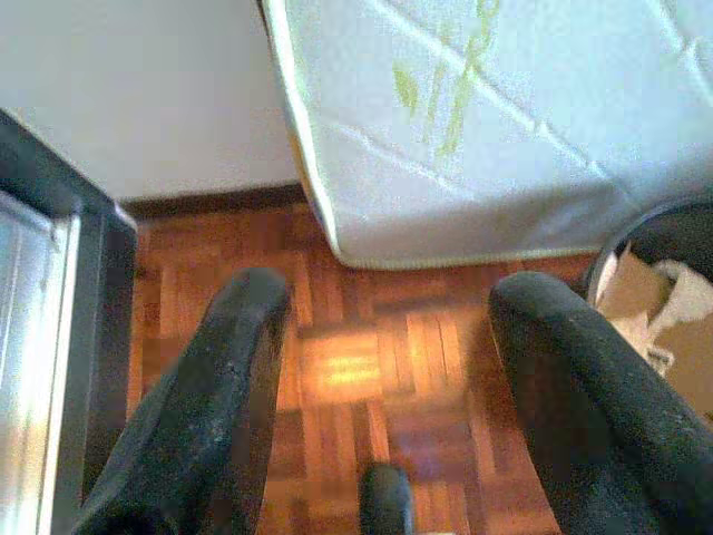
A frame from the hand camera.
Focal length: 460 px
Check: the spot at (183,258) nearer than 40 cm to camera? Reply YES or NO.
NO
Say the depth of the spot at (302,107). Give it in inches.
12.6 in
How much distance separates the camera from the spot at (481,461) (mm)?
647 mm
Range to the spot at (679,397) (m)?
0.062 m
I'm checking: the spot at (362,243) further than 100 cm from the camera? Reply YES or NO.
NO
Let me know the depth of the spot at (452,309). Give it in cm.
71.5 cm
